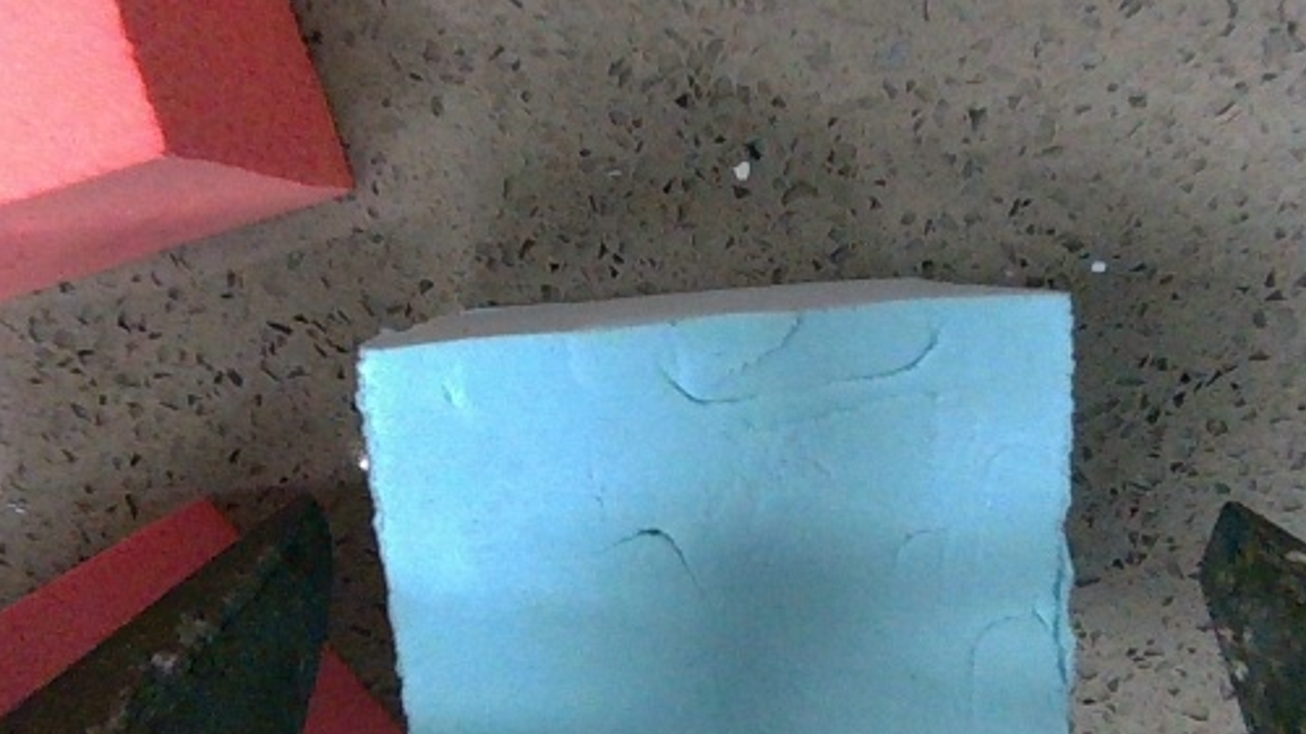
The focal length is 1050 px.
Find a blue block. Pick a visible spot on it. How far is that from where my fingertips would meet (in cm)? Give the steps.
Where the fingertips would meet: pixel (752, 569), depth ≈ 10.2 cm
Blue block: pixel (730, 562), depth ≈ 8.4 cm
Ahead = object depth - fingertip depth = 8.4 - 10.2 = -1.8 cm
Right of the fingertips ≈ -0.3 cm
Down from the fingertips ≈ -0.4 cm
Straight-line distance = sqrt(ahead^2 + right^2 + down^2) = sqrt((-1.8)^2 + (-0.3)^2 + (-0.4)^2) = 1.9 cm
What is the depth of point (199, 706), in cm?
7.6
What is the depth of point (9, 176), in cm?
8.1
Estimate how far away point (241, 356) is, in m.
0.14
